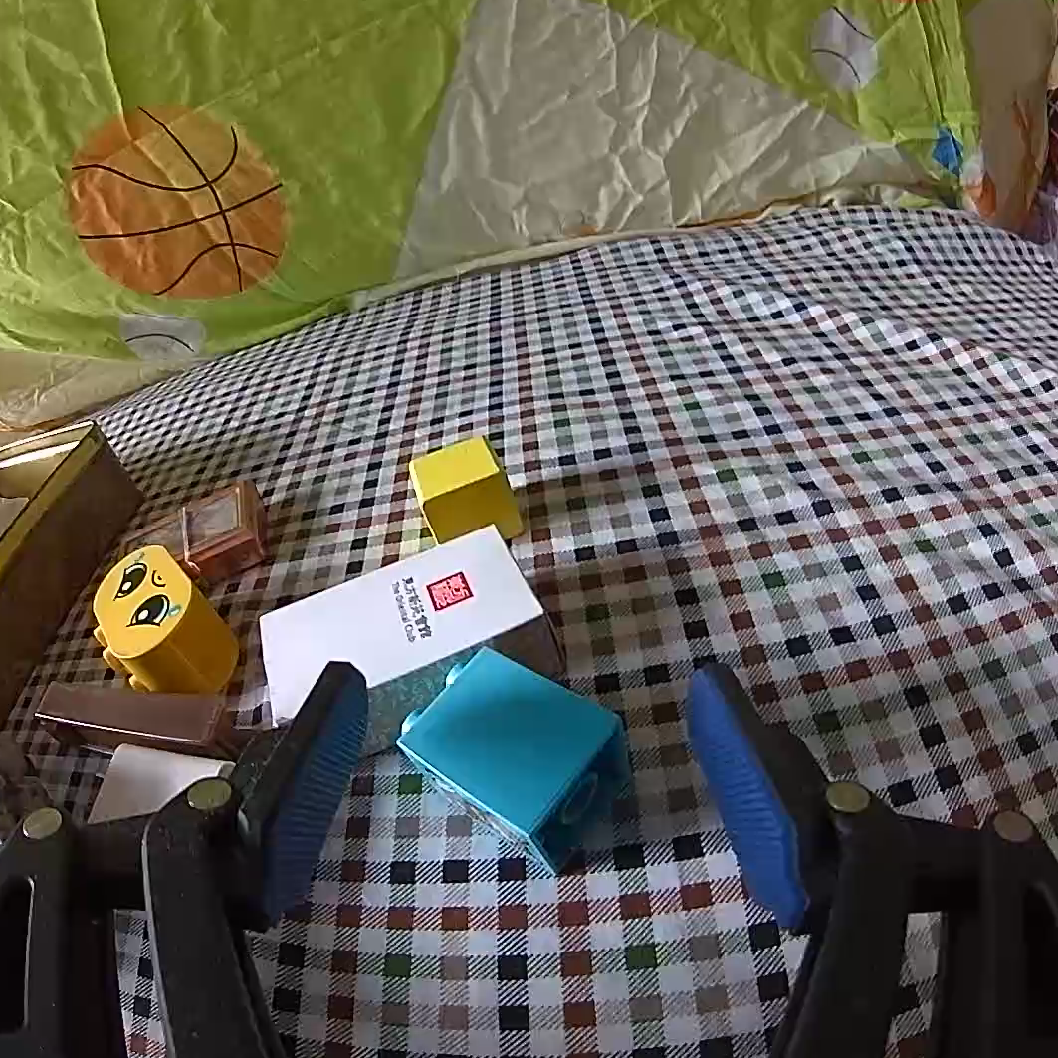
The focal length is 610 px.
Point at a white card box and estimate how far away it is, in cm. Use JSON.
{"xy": [409, 615], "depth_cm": 15.7}
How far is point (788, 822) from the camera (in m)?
0.07
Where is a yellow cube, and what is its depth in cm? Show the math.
Location: (464, 486)
Edge pixels: (421, 510), (508, 482)
Size in the image = sqrt((508 - 421)^2 + (510 - 482)^2) = 91 px
Real size ≈ 2.9 cm
Distance from the camera = focal length * real size / size in the image = 610 * 2.9 / 91 = 19.4 cm
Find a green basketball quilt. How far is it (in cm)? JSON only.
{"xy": [319, 78], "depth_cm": 29.0}
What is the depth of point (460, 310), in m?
0.37
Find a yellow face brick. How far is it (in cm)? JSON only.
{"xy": [160, 615], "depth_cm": 17.0}
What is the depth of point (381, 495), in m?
0.24
